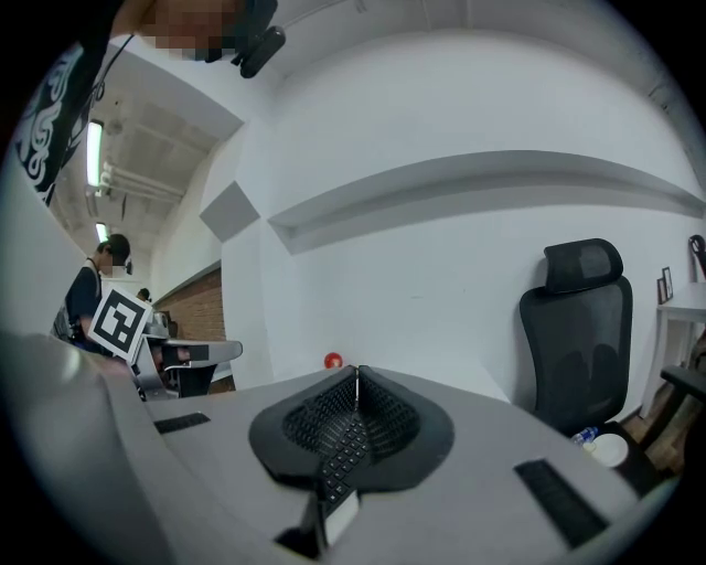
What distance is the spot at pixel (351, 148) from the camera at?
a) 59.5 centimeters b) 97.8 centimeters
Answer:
a
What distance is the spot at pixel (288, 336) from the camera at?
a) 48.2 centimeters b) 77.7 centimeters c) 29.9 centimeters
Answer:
b
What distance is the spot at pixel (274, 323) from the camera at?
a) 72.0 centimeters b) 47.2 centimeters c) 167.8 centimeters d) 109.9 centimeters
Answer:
a
